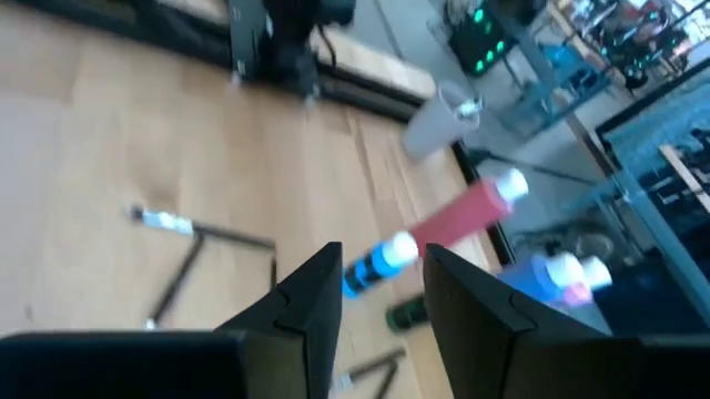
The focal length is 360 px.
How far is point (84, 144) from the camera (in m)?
0.317
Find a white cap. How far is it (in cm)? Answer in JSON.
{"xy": [511, 184], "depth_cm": 38.6}
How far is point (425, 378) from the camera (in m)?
0.388
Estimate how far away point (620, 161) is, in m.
4.236
